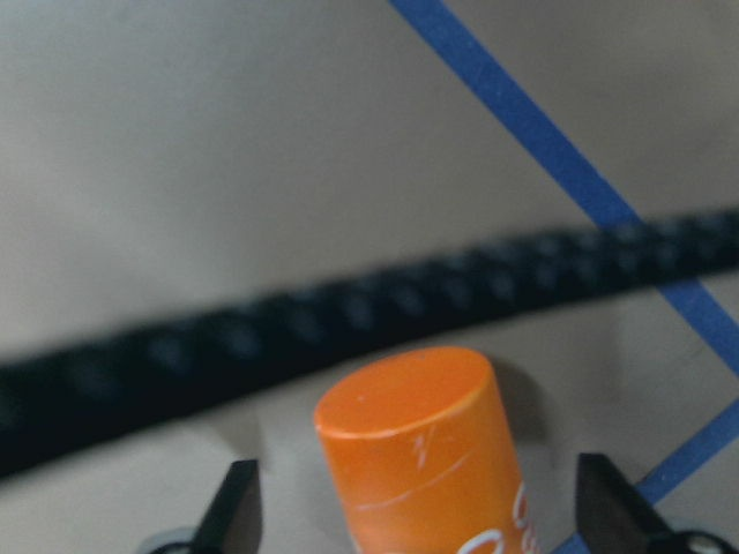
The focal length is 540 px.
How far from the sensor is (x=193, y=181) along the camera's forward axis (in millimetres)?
149

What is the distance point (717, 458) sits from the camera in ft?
0.540

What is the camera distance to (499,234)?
0.152m

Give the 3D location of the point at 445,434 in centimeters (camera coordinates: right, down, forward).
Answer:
(1.6, 3.4, 11.6)

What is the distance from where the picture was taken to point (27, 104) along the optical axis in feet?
0.478

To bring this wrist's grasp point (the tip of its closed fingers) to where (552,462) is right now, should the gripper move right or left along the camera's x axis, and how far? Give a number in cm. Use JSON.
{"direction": "right", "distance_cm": 4.3}

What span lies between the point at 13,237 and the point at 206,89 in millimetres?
70

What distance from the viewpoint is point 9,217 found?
0.496 feet

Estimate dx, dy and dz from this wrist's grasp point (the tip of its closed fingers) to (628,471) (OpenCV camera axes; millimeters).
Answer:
(67, 2, 6)

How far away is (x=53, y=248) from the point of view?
153 millimetres

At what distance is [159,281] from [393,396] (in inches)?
2.99

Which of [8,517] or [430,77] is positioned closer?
[430,77]

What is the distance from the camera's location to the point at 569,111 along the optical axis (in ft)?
0.479

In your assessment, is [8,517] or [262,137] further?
[8,517]

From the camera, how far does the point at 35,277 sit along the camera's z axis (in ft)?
0.507

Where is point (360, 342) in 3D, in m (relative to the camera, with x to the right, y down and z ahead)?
(-0.003, 0.019, 0.158)

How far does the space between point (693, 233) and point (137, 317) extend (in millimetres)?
162

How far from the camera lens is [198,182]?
150 mm

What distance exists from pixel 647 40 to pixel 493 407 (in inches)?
4.16

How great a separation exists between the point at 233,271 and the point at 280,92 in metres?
0.051

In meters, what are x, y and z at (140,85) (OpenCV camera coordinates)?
(-0.063, -0.052, 0.145)

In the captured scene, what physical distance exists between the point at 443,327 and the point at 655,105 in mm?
84

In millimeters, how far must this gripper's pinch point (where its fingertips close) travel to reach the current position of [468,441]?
48

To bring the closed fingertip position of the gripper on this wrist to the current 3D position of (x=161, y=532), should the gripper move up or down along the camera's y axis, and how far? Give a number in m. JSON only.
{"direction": "down", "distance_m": 0.023}
